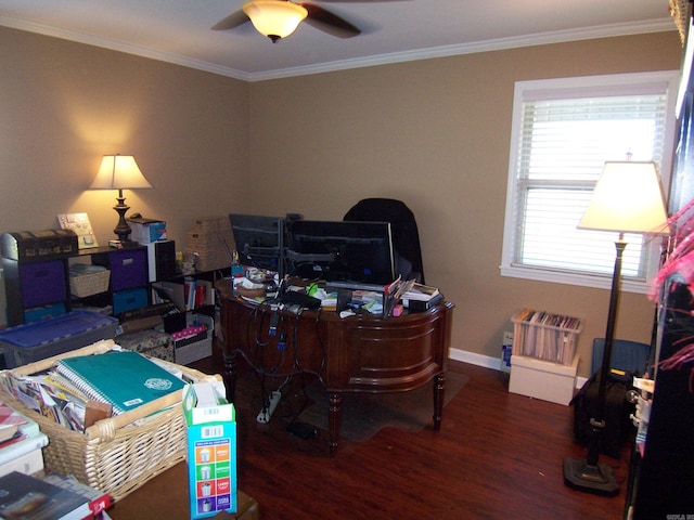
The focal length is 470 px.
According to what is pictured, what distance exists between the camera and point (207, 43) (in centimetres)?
353

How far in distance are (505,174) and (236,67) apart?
8.66 ft

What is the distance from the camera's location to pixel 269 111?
4621mm

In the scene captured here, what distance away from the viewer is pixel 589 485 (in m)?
2.28

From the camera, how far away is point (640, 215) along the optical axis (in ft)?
6.66

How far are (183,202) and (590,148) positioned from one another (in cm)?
330

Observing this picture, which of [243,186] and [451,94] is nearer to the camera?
[451,94]

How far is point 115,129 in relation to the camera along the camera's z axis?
364cm

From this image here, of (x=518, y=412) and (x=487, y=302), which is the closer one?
(x=518, y=412)

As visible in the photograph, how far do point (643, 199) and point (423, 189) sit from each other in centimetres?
194

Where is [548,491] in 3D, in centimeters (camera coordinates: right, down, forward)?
(98, 113, 229)

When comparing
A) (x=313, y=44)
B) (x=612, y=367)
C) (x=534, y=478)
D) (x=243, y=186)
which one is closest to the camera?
(x=534, y=478)

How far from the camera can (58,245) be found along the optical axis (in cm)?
300

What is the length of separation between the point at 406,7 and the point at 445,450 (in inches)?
98.7

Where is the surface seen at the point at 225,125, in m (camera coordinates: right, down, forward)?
(-1.18, -1.31, 4.52)

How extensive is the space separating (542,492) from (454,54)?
2966 mm

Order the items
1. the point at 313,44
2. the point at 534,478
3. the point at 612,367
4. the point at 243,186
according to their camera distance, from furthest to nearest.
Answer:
the point at 243,186
the point at 313,44
the point at 612,367
the point at 534,478

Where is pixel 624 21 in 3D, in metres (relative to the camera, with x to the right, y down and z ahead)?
(1.70, -1.46, 2.86)

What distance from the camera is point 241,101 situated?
4656 millimetres

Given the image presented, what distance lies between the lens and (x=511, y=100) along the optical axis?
11.1ft

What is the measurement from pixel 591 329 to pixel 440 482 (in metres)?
1.71

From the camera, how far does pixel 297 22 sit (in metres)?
2.15

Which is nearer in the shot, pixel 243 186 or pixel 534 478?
pixel 534 478
